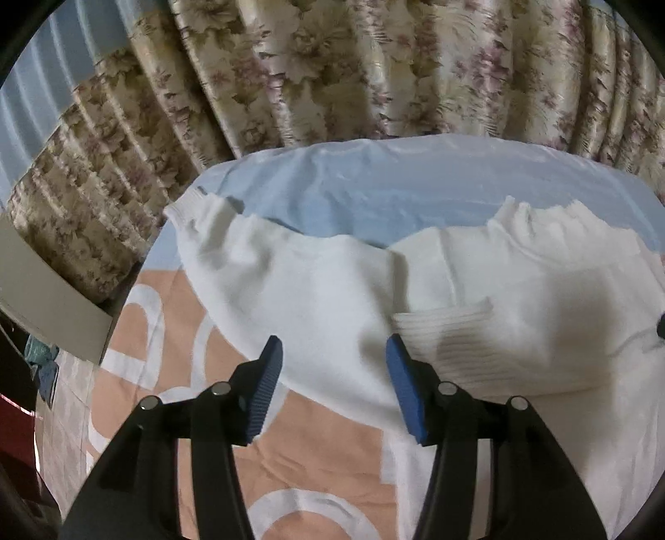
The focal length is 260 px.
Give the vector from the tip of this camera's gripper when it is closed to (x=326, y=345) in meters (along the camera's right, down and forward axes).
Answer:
(-0.004, 0.017, 0.044)

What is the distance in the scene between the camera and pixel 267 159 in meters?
0.35

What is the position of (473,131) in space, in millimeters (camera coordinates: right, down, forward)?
(321, -324, 453)

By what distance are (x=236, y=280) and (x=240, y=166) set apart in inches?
8.77

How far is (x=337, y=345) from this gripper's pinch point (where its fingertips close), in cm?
4.3

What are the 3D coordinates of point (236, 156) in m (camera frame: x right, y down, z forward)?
(-0.249, -0.299, 0.576)

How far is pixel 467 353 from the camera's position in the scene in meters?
0.15

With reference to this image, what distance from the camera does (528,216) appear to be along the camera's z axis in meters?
0.21

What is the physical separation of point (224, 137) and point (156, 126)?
0.23 meters

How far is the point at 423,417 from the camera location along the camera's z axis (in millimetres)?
67

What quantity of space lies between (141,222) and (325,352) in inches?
42.70

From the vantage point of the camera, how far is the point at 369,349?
15.9 cm

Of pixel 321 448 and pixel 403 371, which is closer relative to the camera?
pixel 403 371

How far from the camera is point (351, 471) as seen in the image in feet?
0.42

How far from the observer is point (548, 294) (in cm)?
16.2

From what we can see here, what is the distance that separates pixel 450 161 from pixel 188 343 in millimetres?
372

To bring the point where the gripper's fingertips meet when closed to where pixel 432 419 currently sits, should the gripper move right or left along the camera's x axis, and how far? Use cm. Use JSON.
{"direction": "right", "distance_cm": 3.1}

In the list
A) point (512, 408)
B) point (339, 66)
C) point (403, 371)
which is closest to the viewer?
point (512, 408)

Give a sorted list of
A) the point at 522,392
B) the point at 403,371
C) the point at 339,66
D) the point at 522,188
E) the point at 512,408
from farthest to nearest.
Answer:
the point at 339,66, the point at 522,188, the point at 522,392, the point at 403,371, the point at 512,408

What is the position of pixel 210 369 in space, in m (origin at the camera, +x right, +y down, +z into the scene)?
(-0.105, 0.082, 0.188)

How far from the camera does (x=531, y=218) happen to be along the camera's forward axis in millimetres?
211

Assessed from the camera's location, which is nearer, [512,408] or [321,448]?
[512,408]

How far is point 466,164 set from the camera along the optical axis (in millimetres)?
284

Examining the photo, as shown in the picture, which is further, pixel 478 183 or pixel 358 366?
pixel 478 183

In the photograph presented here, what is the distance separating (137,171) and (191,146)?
29.7 centimetres

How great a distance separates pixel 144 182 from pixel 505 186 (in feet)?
3.09

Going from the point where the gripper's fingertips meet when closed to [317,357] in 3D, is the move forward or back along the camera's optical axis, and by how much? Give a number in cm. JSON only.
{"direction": "forward", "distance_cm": 4.4}
